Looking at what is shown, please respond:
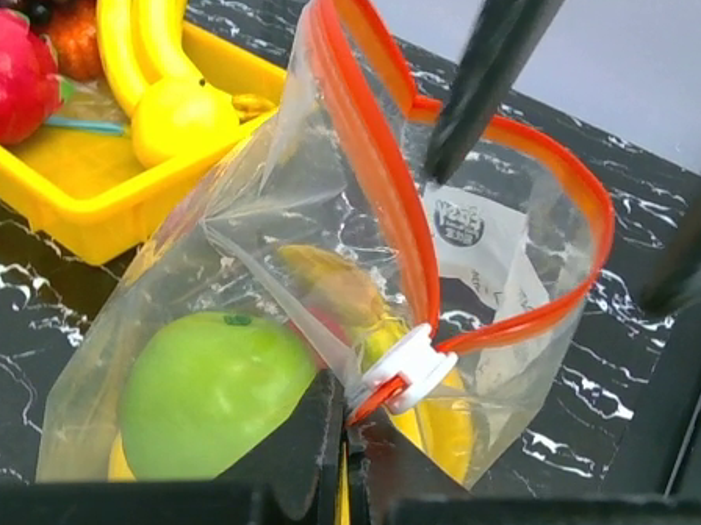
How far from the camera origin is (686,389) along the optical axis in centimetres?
42.7

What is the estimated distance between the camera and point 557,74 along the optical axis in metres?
0.758

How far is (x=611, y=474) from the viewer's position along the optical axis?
0.362 m

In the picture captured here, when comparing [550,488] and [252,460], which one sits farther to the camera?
[550,488]

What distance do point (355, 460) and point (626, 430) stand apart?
357 millimetres

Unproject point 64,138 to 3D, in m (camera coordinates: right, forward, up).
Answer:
(-0.239, 0.519, 0.103)

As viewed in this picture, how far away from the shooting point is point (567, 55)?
741mm

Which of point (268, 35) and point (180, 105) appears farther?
point (268, 35)

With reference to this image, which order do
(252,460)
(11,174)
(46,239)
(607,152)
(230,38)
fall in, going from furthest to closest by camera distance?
(230,38), (607,152), (46,239), (11,174), (252,460)

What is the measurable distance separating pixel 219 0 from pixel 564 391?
0.648 meters

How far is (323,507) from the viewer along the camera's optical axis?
0.241 ft

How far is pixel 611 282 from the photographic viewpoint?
50.1 cm

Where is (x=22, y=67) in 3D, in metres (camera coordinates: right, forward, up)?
(-0.239, 0.456, 0.141)

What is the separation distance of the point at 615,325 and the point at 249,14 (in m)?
0.575

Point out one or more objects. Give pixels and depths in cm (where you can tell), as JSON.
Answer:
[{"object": "green apple", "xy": [212, 389]}, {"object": "white slider", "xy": [418, 366], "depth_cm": 10.6}]

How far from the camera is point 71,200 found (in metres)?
0.372

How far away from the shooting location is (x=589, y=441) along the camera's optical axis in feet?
1.236

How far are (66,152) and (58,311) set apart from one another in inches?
6.91
